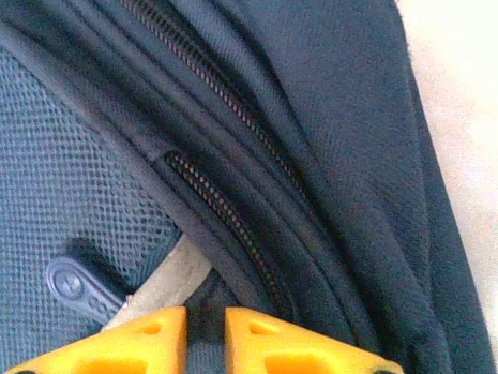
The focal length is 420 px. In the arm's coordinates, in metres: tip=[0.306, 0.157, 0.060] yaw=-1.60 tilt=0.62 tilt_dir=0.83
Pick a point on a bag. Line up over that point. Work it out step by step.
Bag: pixel (122, 80)
Spot straight below the gripper: (212, 323)
Error right in the image: about -0.028 m
Error up in the image: about 0.057 m
Image right, in the arm's axes = (cos(yaw), sin(yaw)) = (cos(-1.60), sin(-1.60)) = (-0.029, -1.000)
Image up, in the arm's axes = (-sin(yaw), cos(yaw)) = (1.000, -0.029)
Move = error right * image right + error up * image up = -0.028 * (-0.029, -1.000) + 0.057 * (1.000, -0.029) = (0.058, 0.026) m
Target = tip + move = (0.306, 0.157) + (0.058, 0.026) = (0.364, 0.183) m
Distance to move = sqrt(0.058^2 + 0.026^2) = 0.064 m
Lined up before the move (within 0.02 m)? 0.064 >= 0.02, so no
